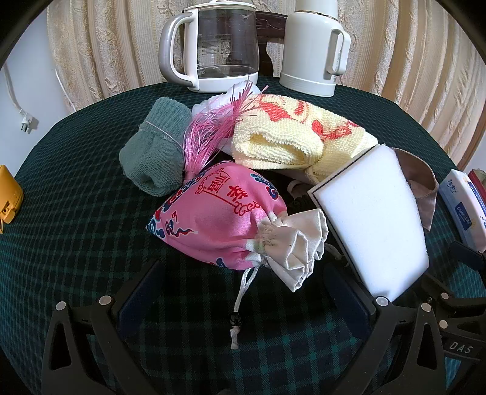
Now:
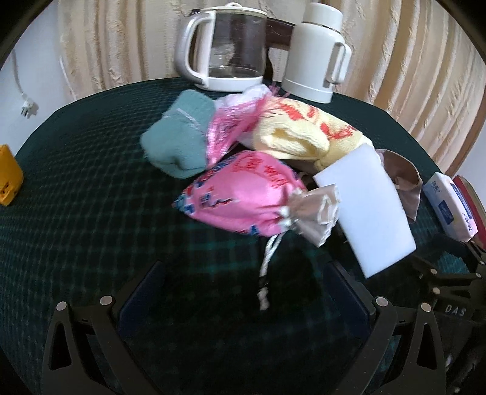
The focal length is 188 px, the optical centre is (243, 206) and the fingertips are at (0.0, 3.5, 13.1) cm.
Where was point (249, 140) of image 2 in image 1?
[229, 147]
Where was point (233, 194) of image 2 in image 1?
[193, 223]
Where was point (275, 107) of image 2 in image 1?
[253, 107]
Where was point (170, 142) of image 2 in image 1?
[142, 159]
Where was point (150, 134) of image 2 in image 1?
[125, 150]
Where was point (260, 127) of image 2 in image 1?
[235, 133]
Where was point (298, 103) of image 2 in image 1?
[283, 99]
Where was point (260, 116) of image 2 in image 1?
[236, 119]
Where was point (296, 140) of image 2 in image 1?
[279, 146]
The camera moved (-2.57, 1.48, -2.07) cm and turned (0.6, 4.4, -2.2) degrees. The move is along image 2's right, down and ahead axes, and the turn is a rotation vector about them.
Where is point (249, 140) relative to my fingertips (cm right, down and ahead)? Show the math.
Same point in image 1: (229, 147)
Lens distortion: small
With the camera's turn undone = (229, 147) rotated by (-0.6, -4.4, 2.2) degrees = (217, 148)
Disparity in x = 217 - 249 = -32 px
Pixels from centre = 217 - 243 = -26 px
Depth = (focal length * move right - pixels from centre * move ahead) / disparity = (188 * (-2.57) - (-26) * (-2.07)) / (-32) = (-483.16 - 53.82) / (-32) = -536.98 / (-32) = 16.8 cm
Right of the camera ≈ 0.6 cm
Down from the camera ≈ -6.2 cm
Offset = (right, down, depth) - fingertips = (0.6, -6.2, 16.8) - (0.0, 3.5, 13.1) = (0.6, -9.7, 3.7) cm
Between the fingers? no
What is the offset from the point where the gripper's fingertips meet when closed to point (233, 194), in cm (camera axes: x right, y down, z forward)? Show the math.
Same point in image 1: (193, 223)
Lens distortion: small
With the camera's turn undone = (193, 223) rotated by (-0.6, -4.4, 2.2) degrees = (176, 223)
Disparity in x = 176 - 233 = -57 px
Pixels from centre = 176 - 243 = -67 px
Depth = (focal length * move right - pixels from centre * move ahead) / disparity = (188 * (-2.57) - (-67) * (-2.07)) / (-57) = (-483.16 - 138.69) / (-57) = -621.85 / (-57) = 10.9 cm
Right of the camera = (x - centre x) * depth / focal length = (233 - 243) * 10.9 / 188 = -0.6 cm
Down from the camera = (y - centre y) * depth / focal length = (194 - 206) * 10.9 / 188 = -0.7 cm
Offset = (right, down, depth) - fingertips = (-0.6, -0.7, 10.9) - (0.0, 3.5, 13.1) = (-0.6, -4.2, -2.2) cm
Between the fingers? no
